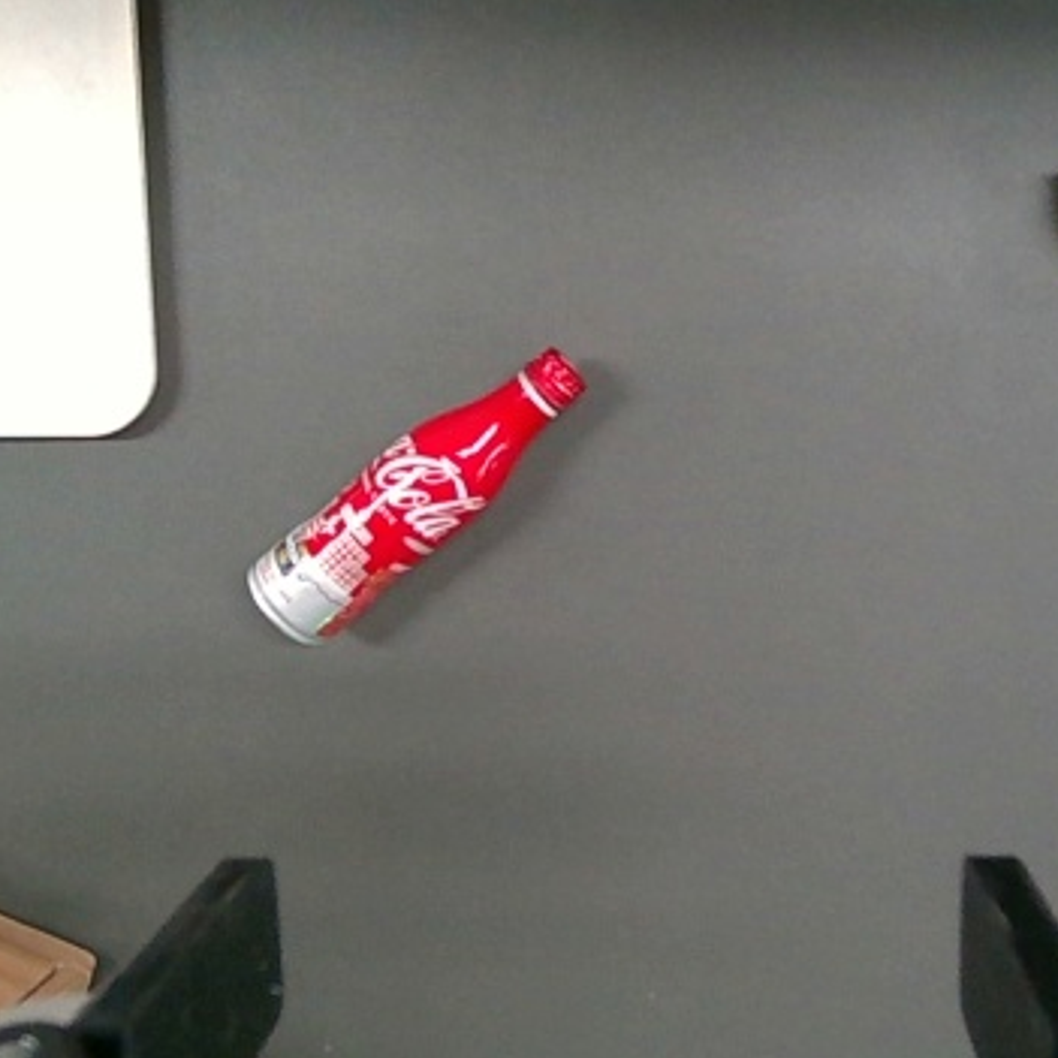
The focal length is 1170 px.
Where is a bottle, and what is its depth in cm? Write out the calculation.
Position in the image: (435, 480)
Endpoints: (272, 619), (567, 365)
Size in the image = sqrt((567 - 272)^2 + (619 - 365)^2) = 389 px
True size ≈ 18.6 cm
Distance from the camera = focal length * true size / size in the image = 1170 * 18.6 / 389 = 55.9 cm
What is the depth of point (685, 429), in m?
0.591
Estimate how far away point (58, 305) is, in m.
0.588
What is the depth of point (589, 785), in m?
0.611
